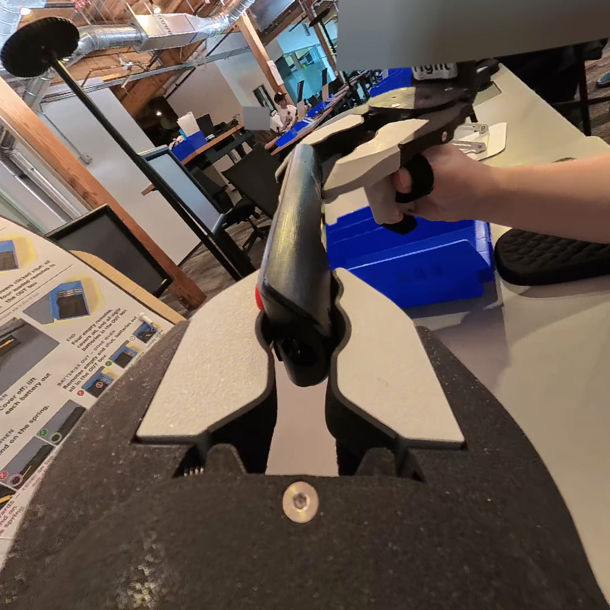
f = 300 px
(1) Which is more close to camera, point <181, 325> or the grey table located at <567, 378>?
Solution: Point <181, 325>
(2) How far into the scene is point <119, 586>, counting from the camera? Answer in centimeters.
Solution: 4.2 centimeters
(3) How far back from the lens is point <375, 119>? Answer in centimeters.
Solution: 23.7 centimeters
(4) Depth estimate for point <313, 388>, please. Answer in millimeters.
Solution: 449 millimeters
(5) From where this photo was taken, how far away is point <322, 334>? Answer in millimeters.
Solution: 91 millimeters
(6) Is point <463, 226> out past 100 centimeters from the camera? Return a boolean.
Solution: False
